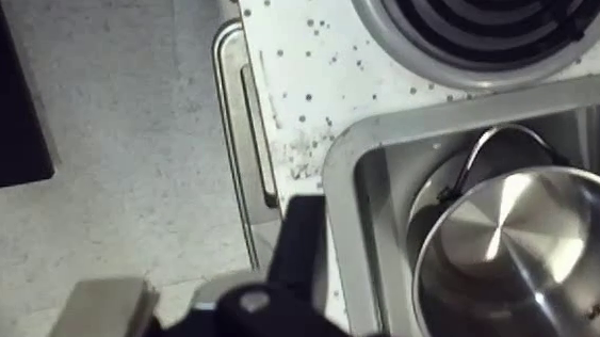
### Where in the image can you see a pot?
[532, 273]

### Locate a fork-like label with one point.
not in this picture

